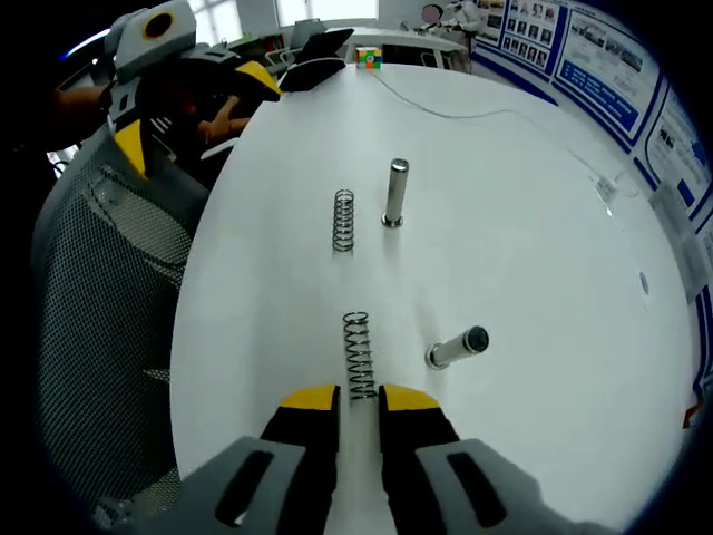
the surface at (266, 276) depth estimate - 16.2 centimetres
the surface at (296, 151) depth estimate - 23.1 centimetres
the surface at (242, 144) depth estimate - 25.1 centimetres
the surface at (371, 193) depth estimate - 19.6 centimetres
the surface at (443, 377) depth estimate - 12.9 centimetres
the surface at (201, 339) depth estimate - 14.1 centimetres
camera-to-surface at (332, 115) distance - 27.1 centimetres
